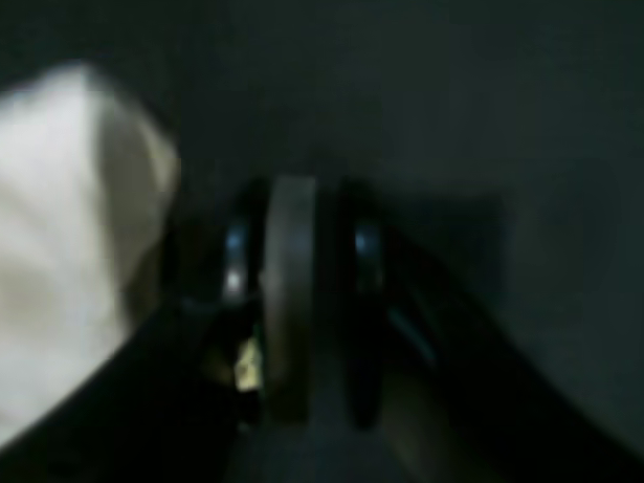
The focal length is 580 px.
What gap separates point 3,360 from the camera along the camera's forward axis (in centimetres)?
14.4

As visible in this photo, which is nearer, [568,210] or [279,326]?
[279,326]

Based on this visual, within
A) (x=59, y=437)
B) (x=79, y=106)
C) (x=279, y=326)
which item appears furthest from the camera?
(x=79, y=106)

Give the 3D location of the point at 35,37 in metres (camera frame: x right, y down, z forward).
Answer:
(-0.064, -0.045, 0.129)

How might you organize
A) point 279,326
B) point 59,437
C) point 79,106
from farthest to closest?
point 79,106, point 279,326, point 59,437

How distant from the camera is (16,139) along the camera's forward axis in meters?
0.132

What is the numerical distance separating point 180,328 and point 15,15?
0.092m

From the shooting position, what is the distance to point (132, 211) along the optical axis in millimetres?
136

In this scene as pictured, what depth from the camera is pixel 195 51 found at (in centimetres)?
13.1

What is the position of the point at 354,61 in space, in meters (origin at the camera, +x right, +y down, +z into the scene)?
(0.007, -0.041, 0.132)

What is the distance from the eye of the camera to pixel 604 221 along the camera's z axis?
14.3cm

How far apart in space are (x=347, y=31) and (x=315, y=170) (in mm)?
31

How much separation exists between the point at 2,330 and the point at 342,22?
111 millimetres

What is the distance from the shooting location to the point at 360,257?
0.309ft

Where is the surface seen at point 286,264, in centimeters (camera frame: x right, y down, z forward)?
(-0.6, 0.4, 9.3)

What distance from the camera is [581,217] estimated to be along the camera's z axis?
0.469 feet

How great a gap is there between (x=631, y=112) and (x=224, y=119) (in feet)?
0.315

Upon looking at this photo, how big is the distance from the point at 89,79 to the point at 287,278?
0.074 meters

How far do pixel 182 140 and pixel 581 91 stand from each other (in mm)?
94

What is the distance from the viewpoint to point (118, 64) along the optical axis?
0.131m

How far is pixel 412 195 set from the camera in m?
0.139

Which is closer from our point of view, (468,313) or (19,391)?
(468,313)

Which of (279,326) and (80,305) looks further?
(80,305)
